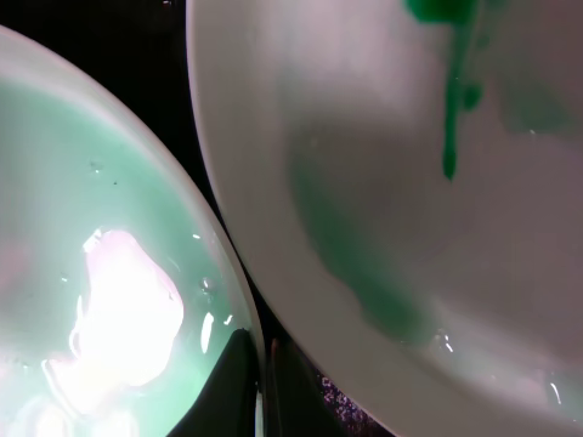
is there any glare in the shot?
yes, there's a big blown-out reflection on the left side.
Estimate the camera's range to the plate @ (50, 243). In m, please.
About 0.100 m
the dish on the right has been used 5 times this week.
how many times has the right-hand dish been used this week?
5 times
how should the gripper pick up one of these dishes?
gently, by the rim
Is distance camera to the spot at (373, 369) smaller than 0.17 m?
Yep
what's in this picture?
a close-up of two pale, round dishes side by side on a dark surface, with green liquid or stains on them and dark gripper tips at the bottom edge.
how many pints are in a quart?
there are 2 pints in a quart.
